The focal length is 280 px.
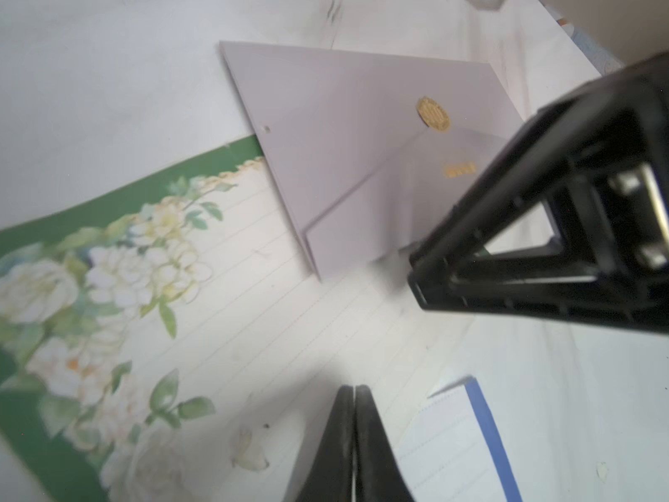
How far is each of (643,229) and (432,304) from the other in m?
0.061

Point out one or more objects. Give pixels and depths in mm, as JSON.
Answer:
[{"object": "pale lilac paper envelope", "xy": [348, 130], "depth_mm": 138}]

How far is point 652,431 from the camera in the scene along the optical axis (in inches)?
6.17

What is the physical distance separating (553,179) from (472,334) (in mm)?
80

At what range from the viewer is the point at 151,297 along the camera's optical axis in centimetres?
8.9

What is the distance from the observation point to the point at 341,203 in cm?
12.2

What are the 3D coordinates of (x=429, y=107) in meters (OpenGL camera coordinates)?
(0.060, 0.084, -0.171)

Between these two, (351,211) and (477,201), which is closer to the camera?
(477,201)

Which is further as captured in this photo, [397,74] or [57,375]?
[397,74]

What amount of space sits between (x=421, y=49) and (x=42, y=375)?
0.240 meters

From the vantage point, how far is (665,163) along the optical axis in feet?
0.180

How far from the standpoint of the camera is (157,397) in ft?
0.271

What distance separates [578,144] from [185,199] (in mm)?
119

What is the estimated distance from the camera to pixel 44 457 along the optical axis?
0.237ft

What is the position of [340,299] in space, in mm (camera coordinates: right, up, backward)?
(3, -18, -111)

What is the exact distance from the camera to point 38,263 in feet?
0.272

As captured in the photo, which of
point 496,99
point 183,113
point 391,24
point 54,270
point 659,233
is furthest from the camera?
point 496,99

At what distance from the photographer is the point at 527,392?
131 mm
